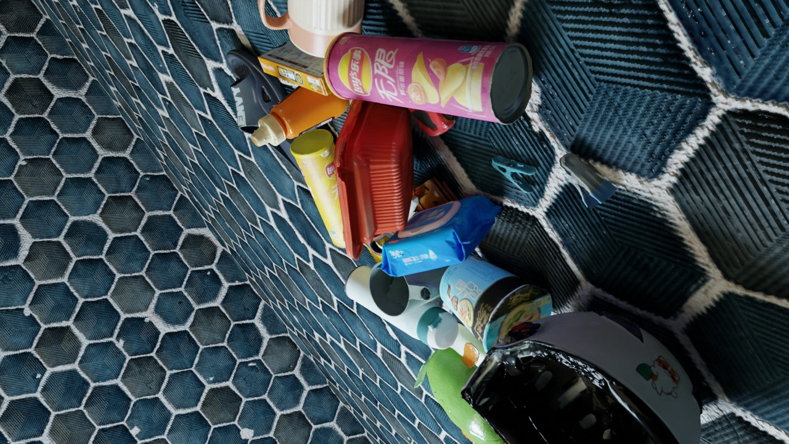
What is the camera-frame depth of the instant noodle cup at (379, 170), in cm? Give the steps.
Opposite edges: (353, 100), (360, 257)
Real span across the line of sight ≈ 19.1 cm
Span in the image = √((360 − 353)² + (257 − 100)²) = 157 px
Focal length ≈ 570 px
Distance = focal length × real span ÷ span in the image = 570 × 19.1 ÷ 157 = 69.3 cm
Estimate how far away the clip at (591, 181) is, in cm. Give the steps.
Opposite edges: (568, 152), (604, 201)
Real span across the line of sight ≈ 5.6 cm
Span in the image = √((604 − 568)² + (201 − 152)²) = 61 px
Distance = focal length × real span ÷ span in the image = 570 × 5.6 ÷ 61 = 52.3 cm
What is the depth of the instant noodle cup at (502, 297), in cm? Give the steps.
Opposite edges: (440, 281), (551, 314)
Real span across the line of sight ≈ 15.1 cm
Span in the image = √((551 − 440)² + (314 − 281)²) = 116 px
Distance = focal length × real span ÷ span in the image = 570 × 15.1 ÷ 116 = 74.2 cm
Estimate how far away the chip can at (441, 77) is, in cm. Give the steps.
Opposite edges: (324, 72), (530, 84)
Real span across the line of sight ≈ 20.1 cm
Span in the image = √((530 − 324)² + (84 − 72)²) = 206 px
Distance = focal length × real span ÷ span in the image = 570 × 20.1 ÷ 206 = 55.6 cm
